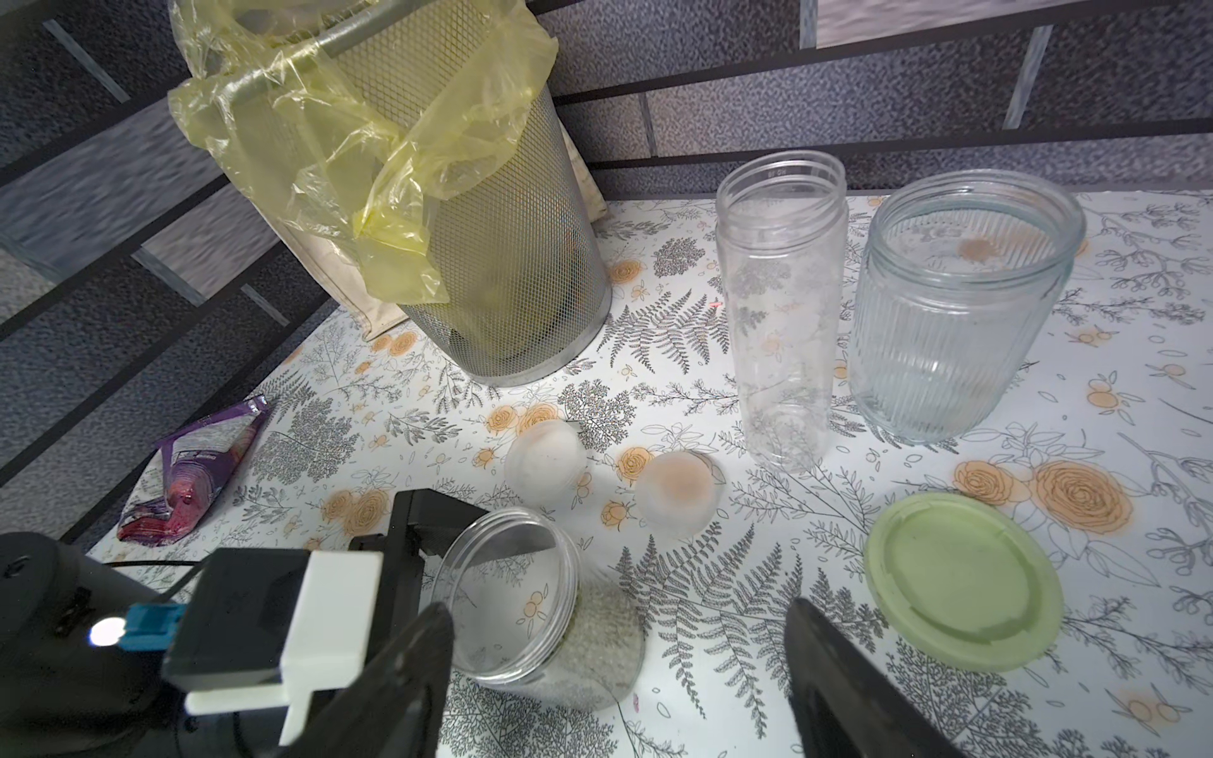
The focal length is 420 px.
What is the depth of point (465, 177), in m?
0.248
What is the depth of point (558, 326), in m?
0.397
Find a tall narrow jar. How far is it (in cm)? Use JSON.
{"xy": [781, 201], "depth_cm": 18.8}
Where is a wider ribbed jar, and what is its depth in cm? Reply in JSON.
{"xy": [975, 238], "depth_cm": 20.7}
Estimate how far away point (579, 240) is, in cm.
38.4
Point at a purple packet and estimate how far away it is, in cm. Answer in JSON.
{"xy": [199, 453], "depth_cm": 45.9}
